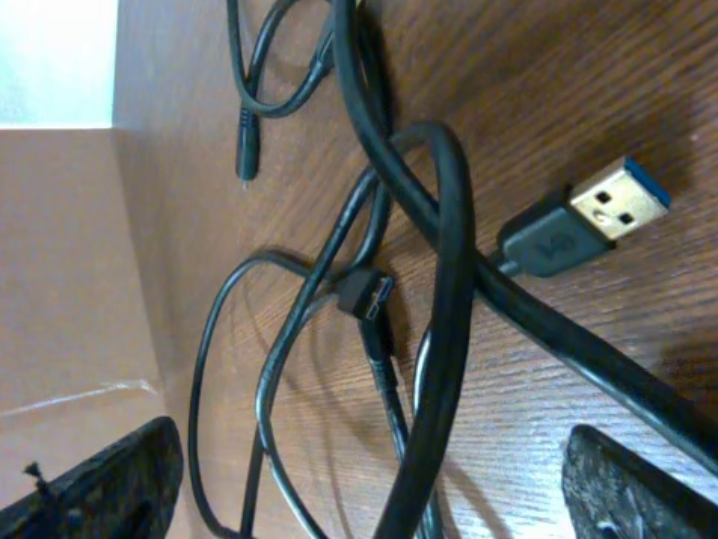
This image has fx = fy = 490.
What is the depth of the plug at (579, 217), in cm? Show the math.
Real span ≈ 1.4 cm
Opposite edges: (565, 189), (598, 255)
Apparent span = sqrt((598 - 565)^2 + (255 - 189)^2) = 74 px
Depth = focal length * real span / apparent span = 490 * 1.4 / 74 = 9.3 cm
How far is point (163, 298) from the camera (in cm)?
59.1
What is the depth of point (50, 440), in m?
0.633
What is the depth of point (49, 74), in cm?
63.8
